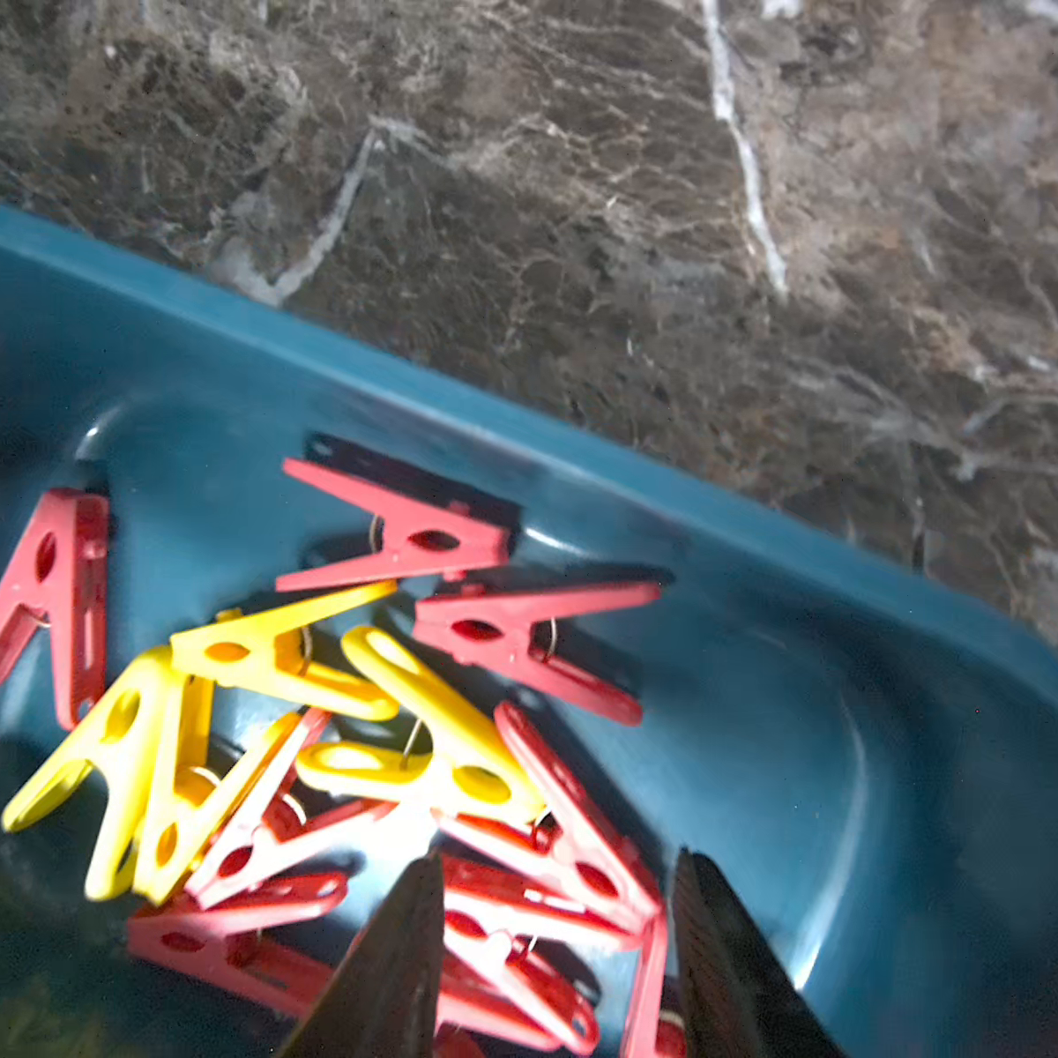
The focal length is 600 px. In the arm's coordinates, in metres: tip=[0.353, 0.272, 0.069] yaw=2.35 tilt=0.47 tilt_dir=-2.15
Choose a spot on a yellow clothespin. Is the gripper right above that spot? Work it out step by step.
Yellow clothespin: pixel (473, 780)
Spot straight below the gripper: (571, 780)
Gap right in the image ≈ -0.023 m
Gap up in the image ≈ -0.001 m
Image right, in the arm's axes = (cos(yaw), sin(yaw)) = (cos(2.35), sin(2.35)) = (-0.703, 0.711)
Image up, in the arm's axes = (-sin(yaw), cos(yaw)) = (-0.711, -0.703)
Move = gap right · image right + gap up · image up = -0.023 · (-0.703, 0.711) + (-0.001) · (-0.711, -0.703) = (0.017, -0.016) m
New position = tip + move = (0.353, 0.272) + (0.017, -0.016) = (0.370, 0.256) m
Length of the move = √(0.017² + (-0.016)²) = 0.023 m
Lined up (within 0.02 m)? 0.023 ≥ 0.02, so no
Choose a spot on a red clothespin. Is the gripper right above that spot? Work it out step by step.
Red clothespin: pixel (49, 592)
Spot straight below the gripper: (571, 780)
Gap right in the image ≈ -0.128 m
Gap up in the image ≈ 0.038 m
Image right, in the arm's axes = (cos(yaw), sin(yaw)) = (cos(2.35), sin(2.35)) = (-0.703, 0.711)
Image up, in the arm's axes = (-sin(yaw), cos(yaw)) = (-0.711, -0.703)
Move = gap right · image right + gap up · image up = -0.128 · (-0.703, 0.711) + 0.038 · (-0.711, -0.703) = (0.063, -0.118) m
New position = tip + move = (0.353, 0.272) + (0.063, -0.118) = (0.416, 0.154) m
Length of the move = √(0.063² + (-0.118)²) = 0.134 m
Lined up (within 0.02 m)? 0.134 ≥ 0.02, so no
